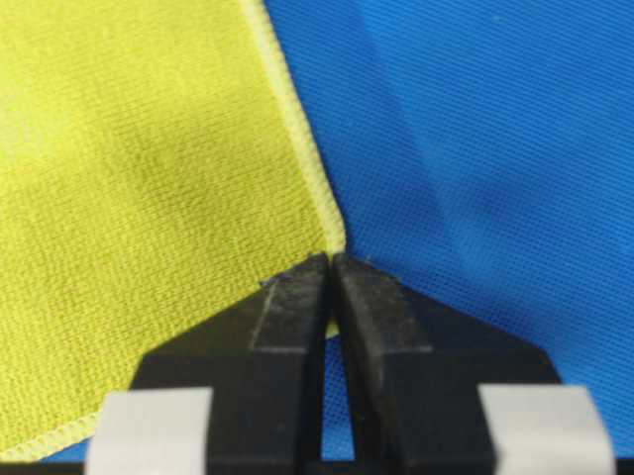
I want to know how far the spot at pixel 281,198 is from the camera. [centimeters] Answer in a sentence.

The camera depth at the spot at pixel 281,198 is 16 cm.

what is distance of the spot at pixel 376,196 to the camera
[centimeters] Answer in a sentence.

The spot at pixel 376,196 lies at roughly 15 cm from the camera.

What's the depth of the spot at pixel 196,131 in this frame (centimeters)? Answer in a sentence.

The z-distance from the camera to the spot at pixel 196,131 is 15 cm.

